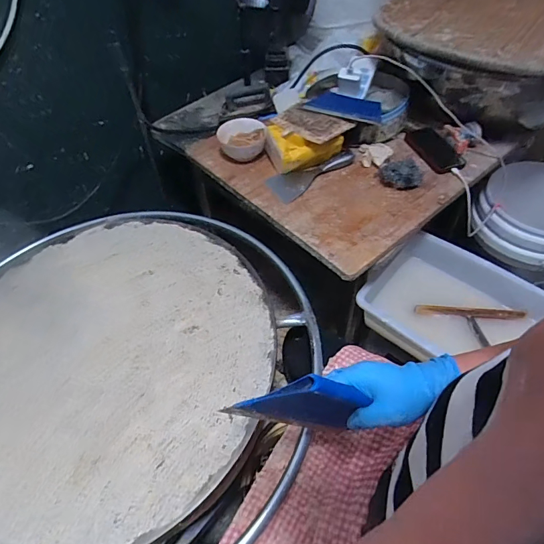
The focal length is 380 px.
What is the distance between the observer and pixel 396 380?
16.01 inches

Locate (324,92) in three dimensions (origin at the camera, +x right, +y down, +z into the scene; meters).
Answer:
(0.140, -0.478, 1.024)

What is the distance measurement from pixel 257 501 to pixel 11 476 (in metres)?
0.337

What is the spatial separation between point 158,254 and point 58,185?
1.858 ft

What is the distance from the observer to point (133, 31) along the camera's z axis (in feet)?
3.462

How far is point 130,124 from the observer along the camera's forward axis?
1.143 meters

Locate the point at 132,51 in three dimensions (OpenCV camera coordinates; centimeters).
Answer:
(-39.2, -61.7, 107.8)

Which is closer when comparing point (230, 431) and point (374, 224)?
point (230, 431)

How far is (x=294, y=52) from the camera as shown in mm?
1274

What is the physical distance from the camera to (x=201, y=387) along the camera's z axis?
1.863ft

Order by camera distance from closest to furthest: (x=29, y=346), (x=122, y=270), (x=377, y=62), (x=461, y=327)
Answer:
(x=29, y=346) → (x=122, y=270) → (x=461, y=327) → (x=377, y=62)

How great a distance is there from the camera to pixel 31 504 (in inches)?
19.02

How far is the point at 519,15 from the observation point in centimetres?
84.0

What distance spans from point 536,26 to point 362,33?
528 mm

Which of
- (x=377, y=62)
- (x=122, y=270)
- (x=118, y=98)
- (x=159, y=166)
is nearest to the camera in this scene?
(x=122, y=270)

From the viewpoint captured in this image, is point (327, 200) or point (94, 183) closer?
point (327, 200)

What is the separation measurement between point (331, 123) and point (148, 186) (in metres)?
0.662

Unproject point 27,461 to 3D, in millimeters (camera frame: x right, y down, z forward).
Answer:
(-328, 254, 516)

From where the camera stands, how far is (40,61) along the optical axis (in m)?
0.921

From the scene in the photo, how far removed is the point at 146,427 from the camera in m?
0.536

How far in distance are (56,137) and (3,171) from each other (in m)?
0.160

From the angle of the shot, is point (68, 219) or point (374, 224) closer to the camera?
point (374, 224)

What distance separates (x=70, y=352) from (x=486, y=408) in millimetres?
582
